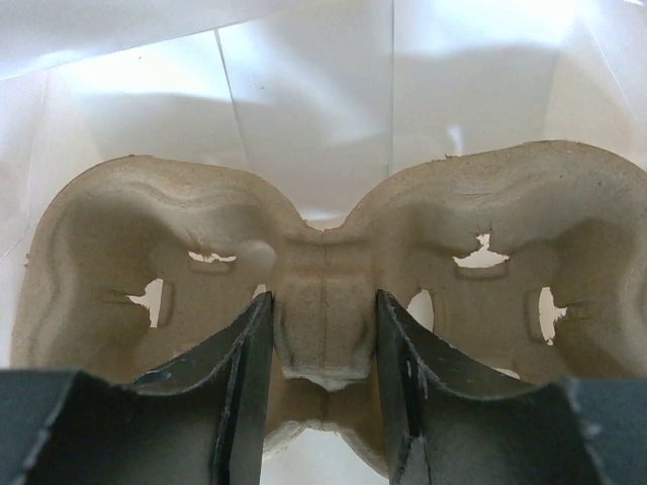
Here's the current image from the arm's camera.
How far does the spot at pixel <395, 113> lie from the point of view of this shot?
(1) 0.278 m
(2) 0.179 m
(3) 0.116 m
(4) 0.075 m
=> (2) 0.179 m
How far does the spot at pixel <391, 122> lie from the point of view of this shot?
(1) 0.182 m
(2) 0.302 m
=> (1) 0.182 m
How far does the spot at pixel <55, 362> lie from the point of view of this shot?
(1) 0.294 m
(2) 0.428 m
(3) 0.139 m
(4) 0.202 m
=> (3) 0.139 m
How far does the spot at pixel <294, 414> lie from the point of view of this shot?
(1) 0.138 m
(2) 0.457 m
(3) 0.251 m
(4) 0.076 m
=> (1) 0.138 m
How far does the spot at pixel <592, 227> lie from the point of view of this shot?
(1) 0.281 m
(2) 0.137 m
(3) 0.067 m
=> (2) 0.137 m
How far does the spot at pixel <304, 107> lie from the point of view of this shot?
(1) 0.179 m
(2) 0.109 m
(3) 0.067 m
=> (1) 0.179 m
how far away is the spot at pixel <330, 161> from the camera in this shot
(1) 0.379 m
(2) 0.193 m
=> (2) 0.193 m
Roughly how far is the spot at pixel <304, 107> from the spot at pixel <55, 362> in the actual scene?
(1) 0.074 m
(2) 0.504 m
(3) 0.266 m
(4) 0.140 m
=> (4) 0.140 m
